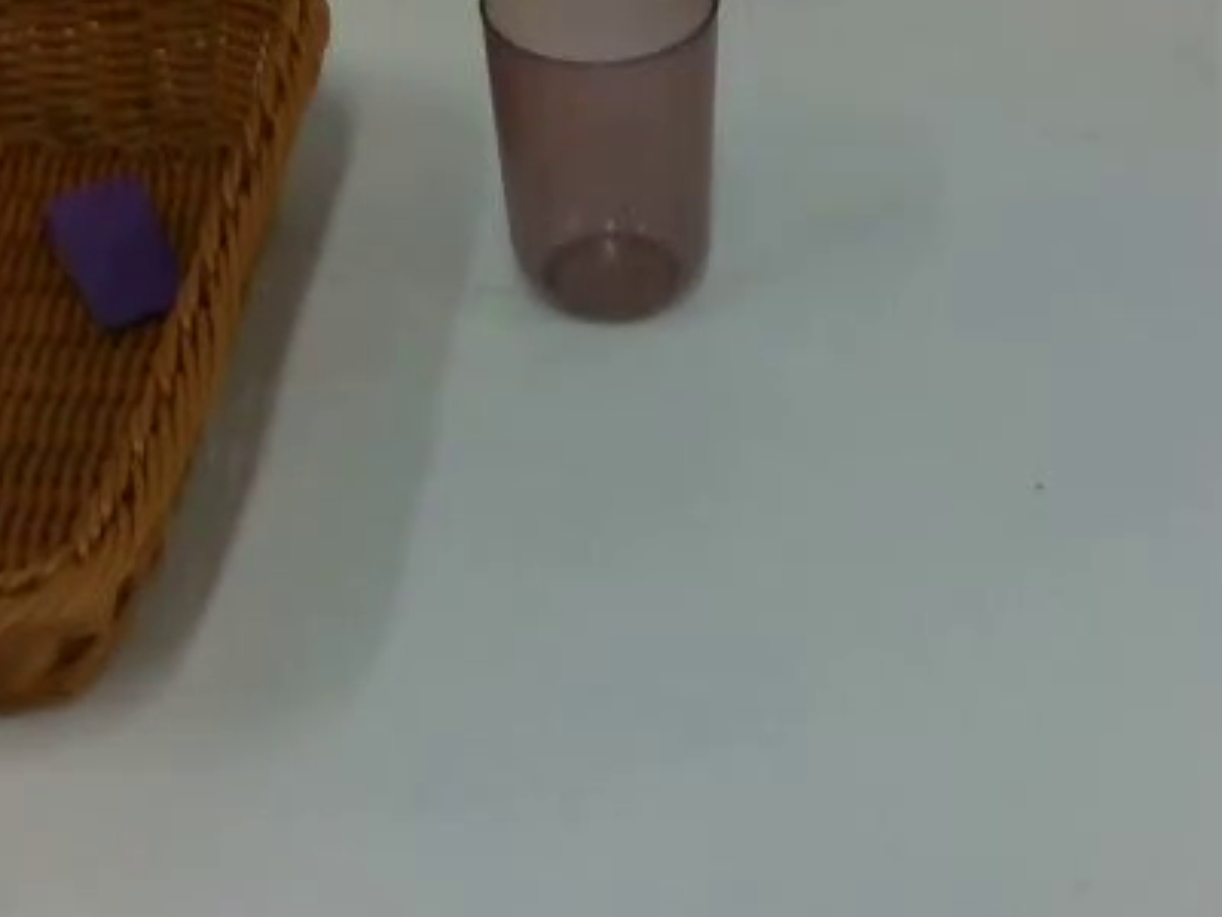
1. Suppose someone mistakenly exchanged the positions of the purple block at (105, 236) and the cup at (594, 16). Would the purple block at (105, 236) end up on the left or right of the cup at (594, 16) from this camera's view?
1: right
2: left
1
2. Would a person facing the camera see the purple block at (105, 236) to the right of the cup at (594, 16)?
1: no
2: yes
2
